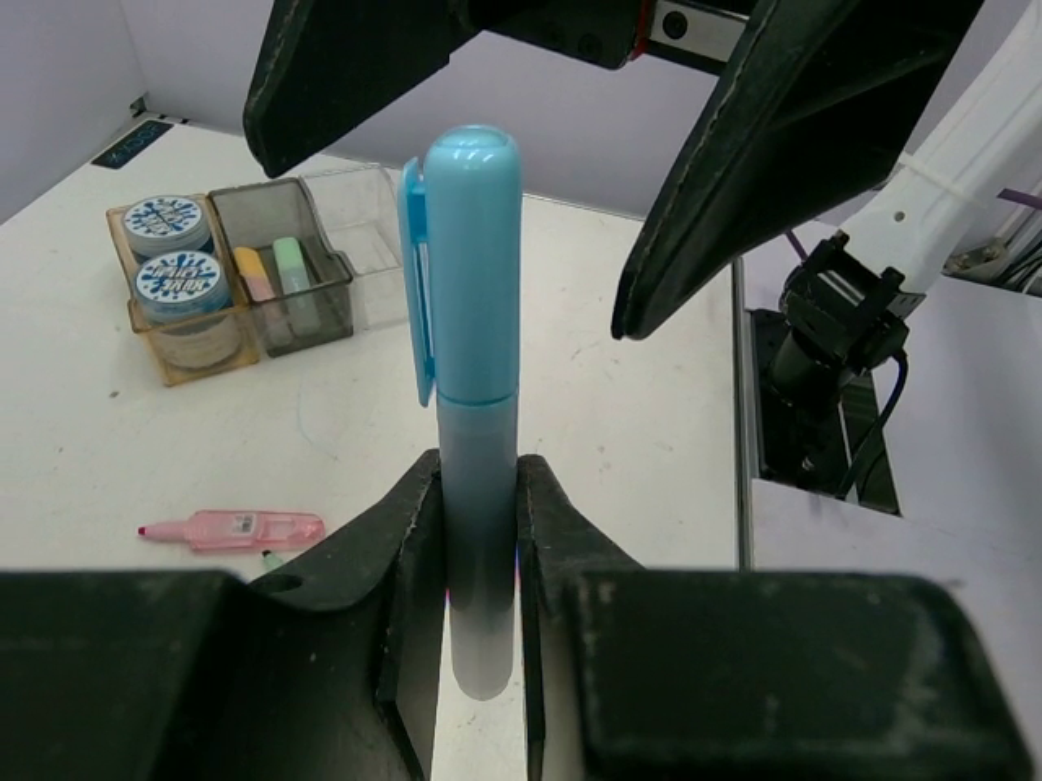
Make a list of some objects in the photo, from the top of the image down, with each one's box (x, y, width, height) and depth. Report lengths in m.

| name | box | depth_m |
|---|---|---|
| green highlighter | [272, 236, 49, 101] | 0.557 |
| orange highlighter | [233, 247, 60, 100] | 0.572 |
| pink marker | [138, 511, 188, 41] | 0.410 |

